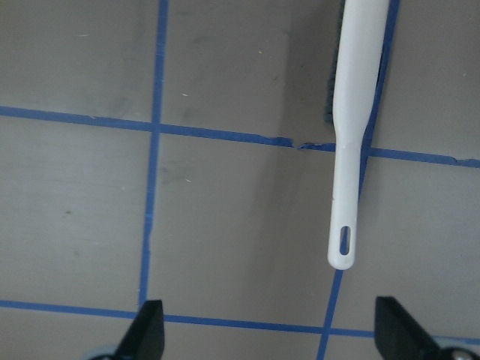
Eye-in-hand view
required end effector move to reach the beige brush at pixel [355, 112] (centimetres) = right 9.7 / up 10.5 / forward 19.0
